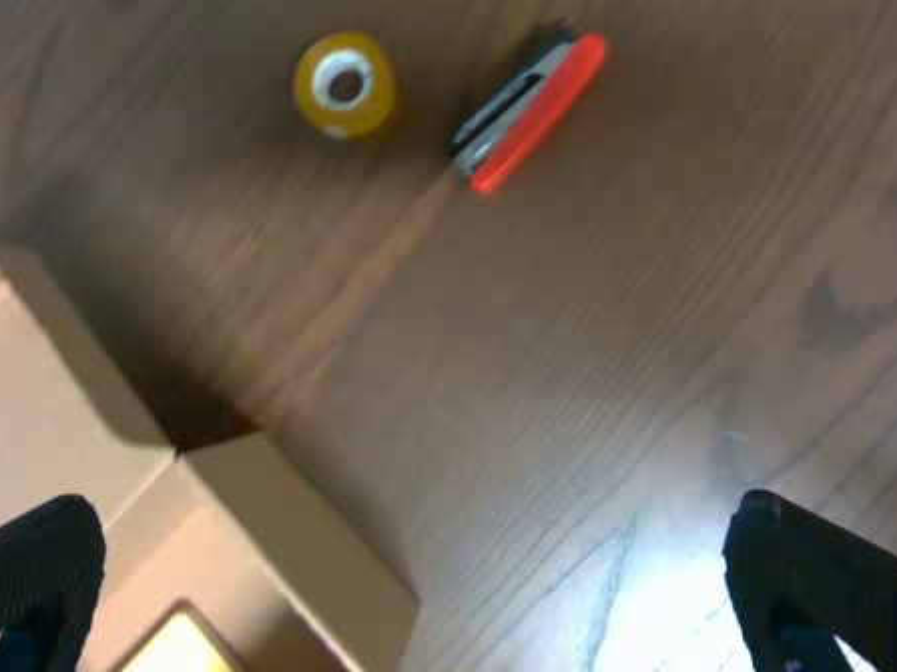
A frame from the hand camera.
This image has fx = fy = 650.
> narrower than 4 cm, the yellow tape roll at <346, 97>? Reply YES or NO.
NO
